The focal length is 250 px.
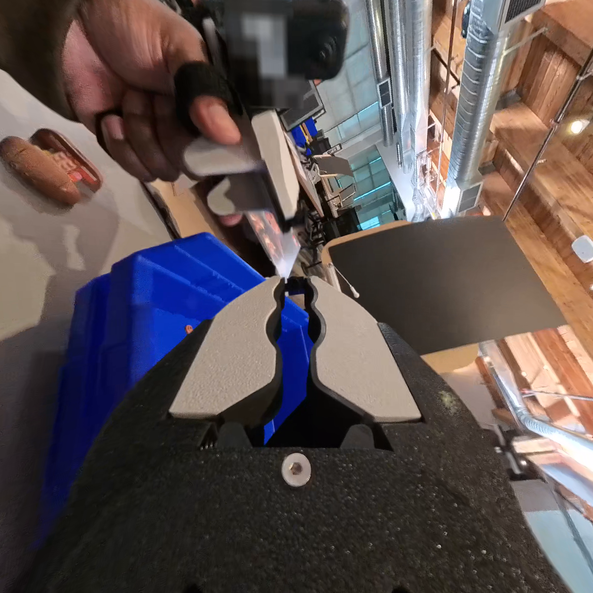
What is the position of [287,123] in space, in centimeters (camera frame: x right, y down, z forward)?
(-7.0, -128.8, 185.4)

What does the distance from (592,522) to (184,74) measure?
8.119 meters

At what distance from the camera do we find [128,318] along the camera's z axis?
0.533 feet

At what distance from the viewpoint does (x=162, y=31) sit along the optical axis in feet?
0.446

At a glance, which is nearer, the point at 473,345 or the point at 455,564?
the point at 455,564

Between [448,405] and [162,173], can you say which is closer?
[448,405]

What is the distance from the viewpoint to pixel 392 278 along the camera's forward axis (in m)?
0.535

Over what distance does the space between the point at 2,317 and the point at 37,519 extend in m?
0.139

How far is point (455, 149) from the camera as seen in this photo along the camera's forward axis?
3.497 meters

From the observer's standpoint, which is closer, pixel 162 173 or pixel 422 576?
pixel 422 576

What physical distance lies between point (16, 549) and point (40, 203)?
0.261 meters

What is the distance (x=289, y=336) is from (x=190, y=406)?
1.186 feet

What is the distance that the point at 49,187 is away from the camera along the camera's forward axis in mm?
231

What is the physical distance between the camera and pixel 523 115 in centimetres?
313.9

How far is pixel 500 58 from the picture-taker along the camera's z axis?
7.571 ft

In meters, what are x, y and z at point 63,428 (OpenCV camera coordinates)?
(-0.148, 0.084, 0.158)

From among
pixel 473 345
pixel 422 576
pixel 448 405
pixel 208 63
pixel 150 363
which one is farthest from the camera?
pixel 473 345

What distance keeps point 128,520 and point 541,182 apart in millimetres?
4202

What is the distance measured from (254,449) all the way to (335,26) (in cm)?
26.0

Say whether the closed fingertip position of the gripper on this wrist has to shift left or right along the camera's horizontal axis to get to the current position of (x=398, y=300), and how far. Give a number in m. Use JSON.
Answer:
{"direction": "right", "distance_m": 0.211}

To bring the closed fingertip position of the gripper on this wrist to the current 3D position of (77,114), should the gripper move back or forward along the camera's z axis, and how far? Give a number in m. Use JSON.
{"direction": "forward", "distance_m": 0.022}

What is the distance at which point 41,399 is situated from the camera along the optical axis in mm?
185

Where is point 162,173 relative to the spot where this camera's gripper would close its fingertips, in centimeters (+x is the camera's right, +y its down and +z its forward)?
(-9.8, -8.1, 3.7)

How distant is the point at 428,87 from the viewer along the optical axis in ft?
15.327

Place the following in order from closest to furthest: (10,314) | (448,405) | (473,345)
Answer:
1. (448,405)
2. (10,314)
3. (473,345)

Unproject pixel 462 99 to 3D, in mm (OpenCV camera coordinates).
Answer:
(1922, -2275, 2880)

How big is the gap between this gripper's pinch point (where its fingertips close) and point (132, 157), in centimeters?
14.4
